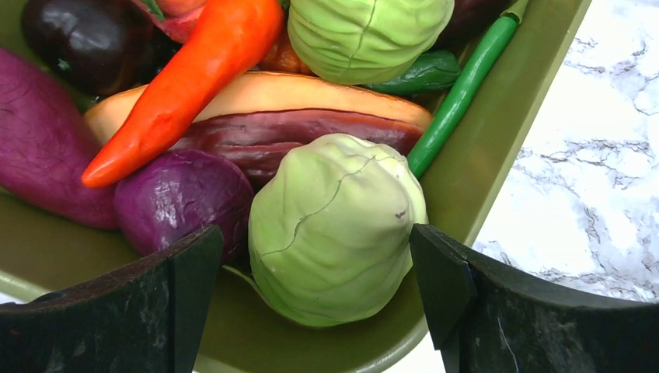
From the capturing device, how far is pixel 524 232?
34.0 centimetres

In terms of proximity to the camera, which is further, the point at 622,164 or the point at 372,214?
the point at 622,164

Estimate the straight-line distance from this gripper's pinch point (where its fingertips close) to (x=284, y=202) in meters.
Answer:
0.019

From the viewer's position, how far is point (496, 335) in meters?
0.076

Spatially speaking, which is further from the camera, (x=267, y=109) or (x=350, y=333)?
(x=267, y=109)

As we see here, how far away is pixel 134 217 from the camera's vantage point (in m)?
0.167

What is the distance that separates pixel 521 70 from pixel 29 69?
254 millimetres

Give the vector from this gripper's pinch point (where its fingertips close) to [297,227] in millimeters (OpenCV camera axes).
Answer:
(-8, -2, -9)

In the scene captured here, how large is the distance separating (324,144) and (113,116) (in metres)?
0.134

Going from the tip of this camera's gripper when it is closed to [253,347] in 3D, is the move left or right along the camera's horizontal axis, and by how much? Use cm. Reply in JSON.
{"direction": "left", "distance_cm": 2.9}

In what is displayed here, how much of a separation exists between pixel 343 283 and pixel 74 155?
0.511 feet

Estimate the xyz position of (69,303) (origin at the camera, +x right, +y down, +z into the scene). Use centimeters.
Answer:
(-5.3, 2.3, 6.8)

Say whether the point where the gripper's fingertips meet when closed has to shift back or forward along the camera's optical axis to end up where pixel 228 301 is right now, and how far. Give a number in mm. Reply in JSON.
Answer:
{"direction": "forward", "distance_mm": 32}

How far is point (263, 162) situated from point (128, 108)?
0.085 meters

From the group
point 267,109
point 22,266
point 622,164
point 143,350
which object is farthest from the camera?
point 622,164

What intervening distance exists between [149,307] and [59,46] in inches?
6.81

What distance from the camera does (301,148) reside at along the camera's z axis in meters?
0.157

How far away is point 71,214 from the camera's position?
0.596ft

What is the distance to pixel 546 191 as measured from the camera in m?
0.341

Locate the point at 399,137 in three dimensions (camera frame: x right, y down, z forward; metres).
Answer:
(0.045, -0.035, 0.226)

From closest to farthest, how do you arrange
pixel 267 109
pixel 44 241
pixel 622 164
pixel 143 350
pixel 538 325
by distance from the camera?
pixel 538 325
pixel 143 350
pixel 44 241
pixel 267 109
pixel 622 164

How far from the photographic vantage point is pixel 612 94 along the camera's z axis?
0.348 meters

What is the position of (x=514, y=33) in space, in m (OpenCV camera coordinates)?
(0.108, -0.092, 0.198)

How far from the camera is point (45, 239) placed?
0.161 m

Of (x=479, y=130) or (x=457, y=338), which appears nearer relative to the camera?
(x=457, y=338)

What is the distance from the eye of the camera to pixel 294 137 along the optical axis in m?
0.210

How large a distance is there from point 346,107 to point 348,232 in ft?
0.349
